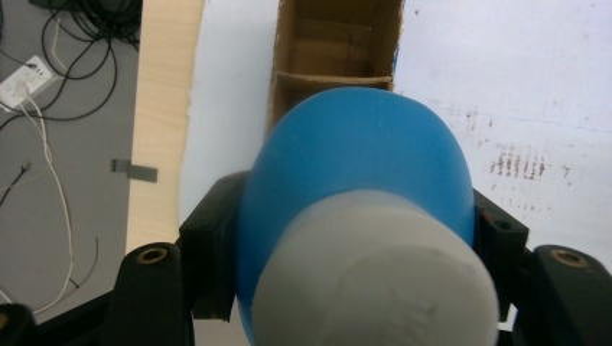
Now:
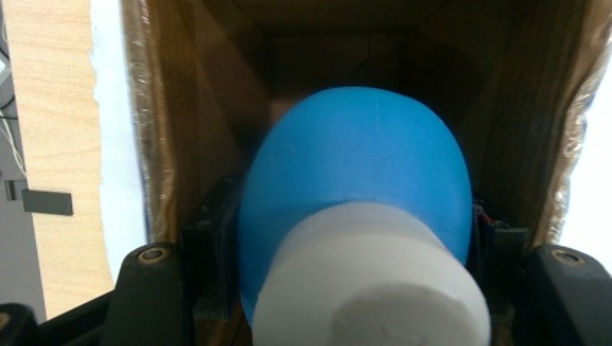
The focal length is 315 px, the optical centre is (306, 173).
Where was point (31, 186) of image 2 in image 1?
[133, 162]
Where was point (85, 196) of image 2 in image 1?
[168, 171]
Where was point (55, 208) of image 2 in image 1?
[146, 177]
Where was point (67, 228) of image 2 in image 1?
[151, 190]
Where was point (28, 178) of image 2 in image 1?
[132, 157]
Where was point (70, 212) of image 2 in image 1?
[155, 180]
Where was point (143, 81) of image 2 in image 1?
[271, 116]
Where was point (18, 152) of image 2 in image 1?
[127, 141]
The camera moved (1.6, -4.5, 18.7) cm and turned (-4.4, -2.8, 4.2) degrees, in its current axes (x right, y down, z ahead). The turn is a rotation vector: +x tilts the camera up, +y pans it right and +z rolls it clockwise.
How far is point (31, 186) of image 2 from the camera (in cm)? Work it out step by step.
Same point in image 1: (133, 162)
Lens distortion: small
Corrected for the turn = (133, 162) rotated by (4.4, 2.8, -4.2) degrees = (151, 150)
Shift in x = 151 - 31 = 120 px
Pixels from centre = 151 - 306 = -155 px
Depth = (focal length * move right - pixels from centre * move ahead) / shift = (315 * 1.6 - (-155) * 18.7) / 120 = (504 - (-2898.5)) / 120 = 3402.5 / 120 = 28.4 cm
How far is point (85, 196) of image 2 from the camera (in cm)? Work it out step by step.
Same point in image 1: (168, 171)
Lens distortion: small
Corrected for the turn = (168, 171) rotated by (4.4, 2.8, -4.2) degrees = (185, 156)
Shift in x = 185 - 85 = 100 px
Pixels from centre = 185 - 306 = -121 px
Depth = (focal length * move right - pixels from centre * move ahead) / shift = (315 * 1.6 - (-121) * 18.7) / 100 = (504 - (-2262.7)) / 100 = 2766.7 / 100 = 27.7 cm
